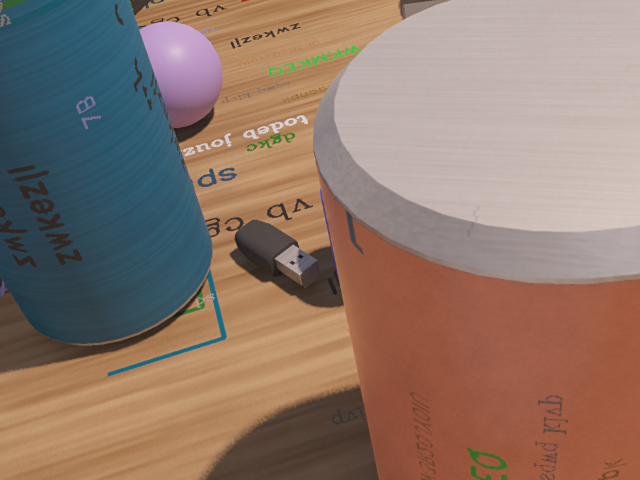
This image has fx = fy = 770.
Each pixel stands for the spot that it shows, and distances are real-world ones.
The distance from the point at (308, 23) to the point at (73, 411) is 22.9 cm.
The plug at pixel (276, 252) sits 24.5 cm from the camera.
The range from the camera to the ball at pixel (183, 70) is 29.7 cm.
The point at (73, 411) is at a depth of 22.4 cm.
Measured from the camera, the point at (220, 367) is 22.8 cm away.
